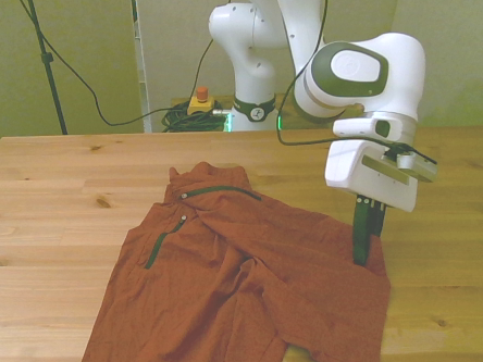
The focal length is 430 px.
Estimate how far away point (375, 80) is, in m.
0.60
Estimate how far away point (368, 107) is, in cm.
62.6
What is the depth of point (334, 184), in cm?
58.5
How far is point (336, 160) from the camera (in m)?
0.58
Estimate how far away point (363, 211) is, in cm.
61.5
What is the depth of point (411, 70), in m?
0.61
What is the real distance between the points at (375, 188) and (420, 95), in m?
0.16
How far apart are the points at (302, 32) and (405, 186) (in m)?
0.31
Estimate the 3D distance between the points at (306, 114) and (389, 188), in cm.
18.5
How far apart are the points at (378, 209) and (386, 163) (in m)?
0.07
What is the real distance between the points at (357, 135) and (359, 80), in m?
0.08
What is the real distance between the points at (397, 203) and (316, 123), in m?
0.19
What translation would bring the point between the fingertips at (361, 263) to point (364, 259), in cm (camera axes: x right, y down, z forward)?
0.0, -0.9, -1.2
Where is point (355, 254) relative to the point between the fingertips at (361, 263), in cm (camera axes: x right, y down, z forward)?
-0.9, -1.3, 0.1
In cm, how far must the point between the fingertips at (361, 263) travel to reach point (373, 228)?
5.4
